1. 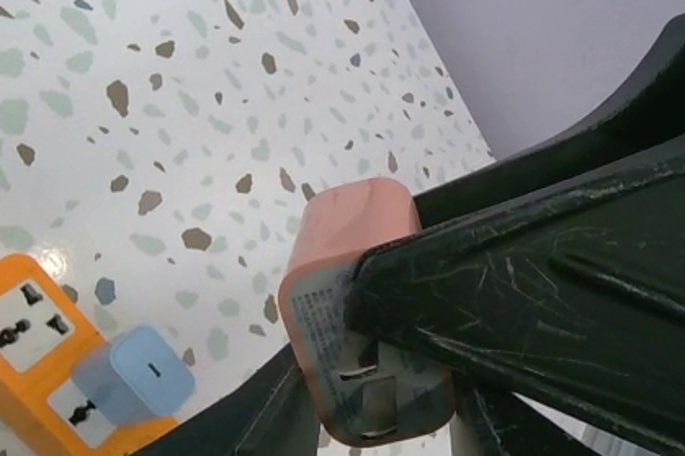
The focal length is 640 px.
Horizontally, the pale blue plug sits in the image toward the left.
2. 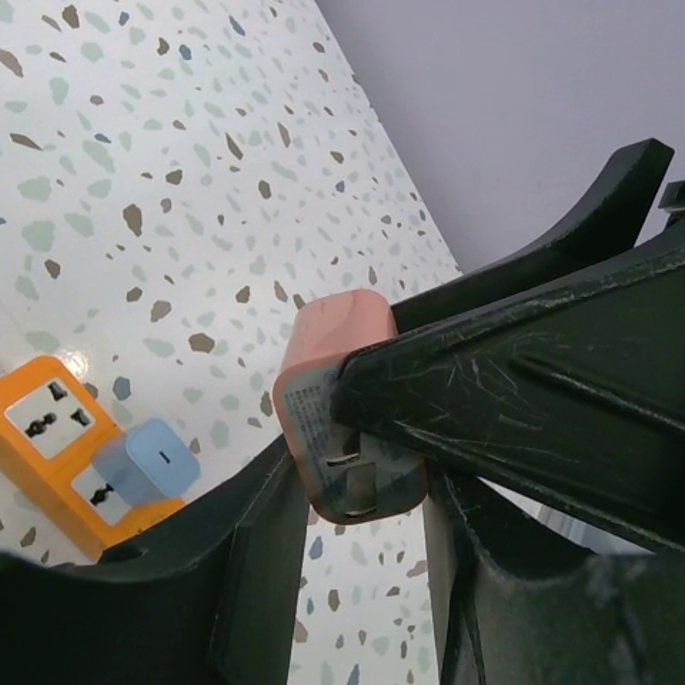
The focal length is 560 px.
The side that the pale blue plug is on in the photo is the left.
